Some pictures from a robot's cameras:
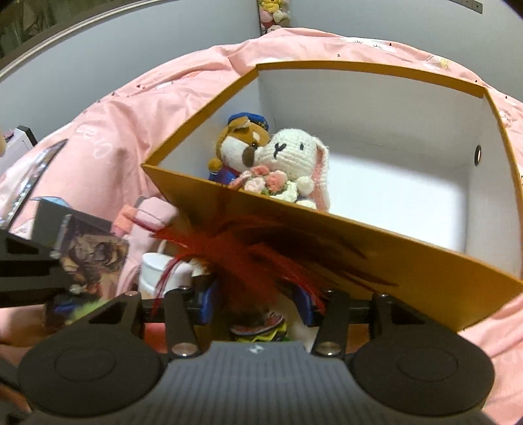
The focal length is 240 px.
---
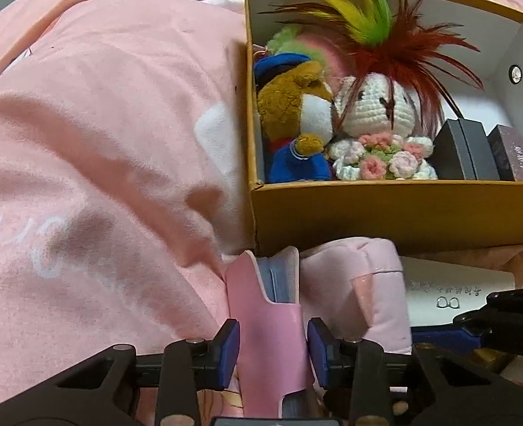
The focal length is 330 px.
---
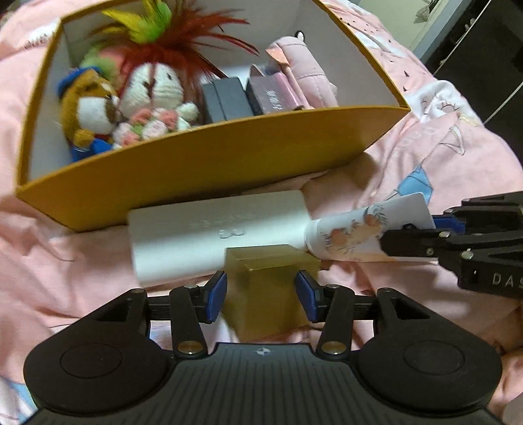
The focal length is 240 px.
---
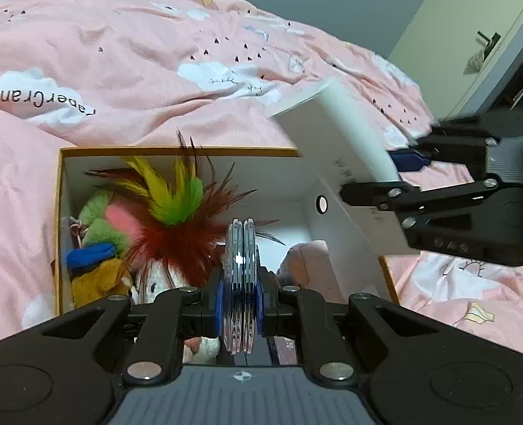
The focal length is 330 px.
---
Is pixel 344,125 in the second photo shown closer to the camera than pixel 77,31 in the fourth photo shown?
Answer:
yes
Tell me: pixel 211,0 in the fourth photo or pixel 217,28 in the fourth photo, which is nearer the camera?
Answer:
pixel 217,28 in the fourth photo
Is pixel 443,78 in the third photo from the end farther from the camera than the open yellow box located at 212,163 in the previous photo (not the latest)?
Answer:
yes
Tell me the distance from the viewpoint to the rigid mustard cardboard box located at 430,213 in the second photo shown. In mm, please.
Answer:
173mm
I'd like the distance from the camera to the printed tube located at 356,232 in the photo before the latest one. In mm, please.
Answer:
171mm
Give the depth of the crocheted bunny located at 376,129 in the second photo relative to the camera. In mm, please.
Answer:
216mm
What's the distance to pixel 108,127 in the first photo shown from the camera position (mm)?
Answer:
242mm
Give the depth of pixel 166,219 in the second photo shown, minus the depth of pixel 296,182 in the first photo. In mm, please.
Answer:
-37mm
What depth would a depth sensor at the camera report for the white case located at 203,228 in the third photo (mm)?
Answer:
185mm
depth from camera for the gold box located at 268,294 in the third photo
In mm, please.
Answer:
150mm
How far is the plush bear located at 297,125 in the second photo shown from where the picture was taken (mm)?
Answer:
209mm
